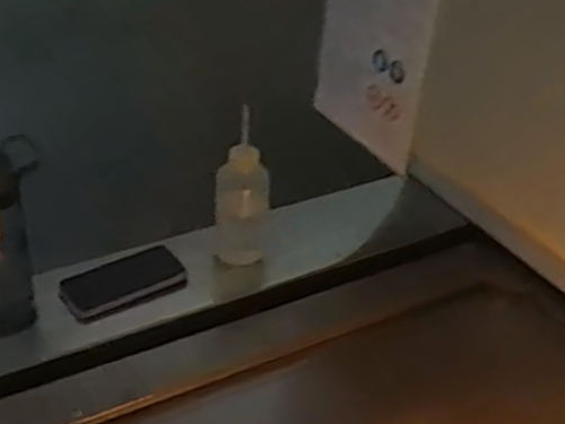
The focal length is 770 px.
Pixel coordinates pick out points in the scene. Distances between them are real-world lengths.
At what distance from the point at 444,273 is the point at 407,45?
345 millimetres

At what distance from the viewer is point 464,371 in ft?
3.211

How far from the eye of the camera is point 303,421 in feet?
3.122

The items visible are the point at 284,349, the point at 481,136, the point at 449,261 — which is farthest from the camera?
the point at 449,261

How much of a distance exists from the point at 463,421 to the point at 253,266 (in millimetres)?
335

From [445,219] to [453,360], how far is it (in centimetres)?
23.1

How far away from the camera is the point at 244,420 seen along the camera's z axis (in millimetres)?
919

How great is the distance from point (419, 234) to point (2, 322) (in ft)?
1.898

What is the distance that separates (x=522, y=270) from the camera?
106.2 centimetres

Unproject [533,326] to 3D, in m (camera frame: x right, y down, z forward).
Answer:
(0.318, 0.144, 0.985)

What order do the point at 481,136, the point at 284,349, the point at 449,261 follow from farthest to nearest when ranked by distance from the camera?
the point at 449,261 → the point at 284,349 → the point at 481,136

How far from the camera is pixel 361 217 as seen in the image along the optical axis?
1127mm

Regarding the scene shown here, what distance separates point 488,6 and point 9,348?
65.3 centimetres

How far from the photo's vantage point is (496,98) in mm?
788

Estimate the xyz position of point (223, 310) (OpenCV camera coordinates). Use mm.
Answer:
(-72, 120, 938)

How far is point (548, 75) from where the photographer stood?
730 mm

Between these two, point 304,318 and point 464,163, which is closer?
point 464,163

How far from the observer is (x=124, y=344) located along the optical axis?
888 mm

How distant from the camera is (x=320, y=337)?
95.2 cm

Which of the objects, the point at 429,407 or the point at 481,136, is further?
the point at 429,407

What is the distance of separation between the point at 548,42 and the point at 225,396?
1.702 ft

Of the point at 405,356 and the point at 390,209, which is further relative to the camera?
the point at 390,209

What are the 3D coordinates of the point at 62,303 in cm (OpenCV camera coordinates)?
(-26.8, 11.1, 93.0)
